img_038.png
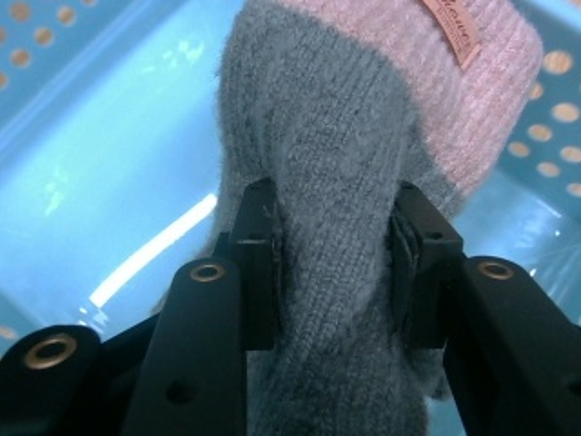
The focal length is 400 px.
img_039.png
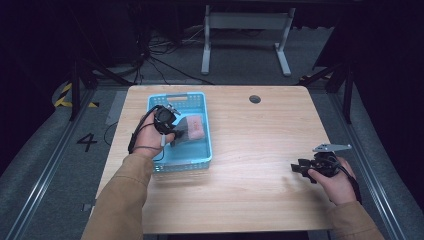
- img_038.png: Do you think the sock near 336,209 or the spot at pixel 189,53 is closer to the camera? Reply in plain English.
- Looking at the sock near 336,209 and the spot at pixel 189,53, what sits nearer the lens is the sock near 336,209.
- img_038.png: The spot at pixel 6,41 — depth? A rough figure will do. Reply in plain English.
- In camera coordinates, the spot at pixel 6,41 has a depth of 182 mm.
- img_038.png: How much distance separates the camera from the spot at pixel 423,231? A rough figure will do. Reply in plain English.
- The camera depth at the spot at pixel 423,231 is 78 mm.
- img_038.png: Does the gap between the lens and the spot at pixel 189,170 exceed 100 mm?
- yes
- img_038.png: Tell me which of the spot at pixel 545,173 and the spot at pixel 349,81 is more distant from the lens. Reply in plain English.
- Between the spot at pixel 349,81 and the spot at pixel 545,173, the one that lies farther from the camera is the spot at pixel 545,173.
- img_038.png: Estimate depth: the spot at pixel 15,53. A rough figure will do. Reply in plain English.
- The range from the camera to the spot at pixel 15,53 is 189 mm.
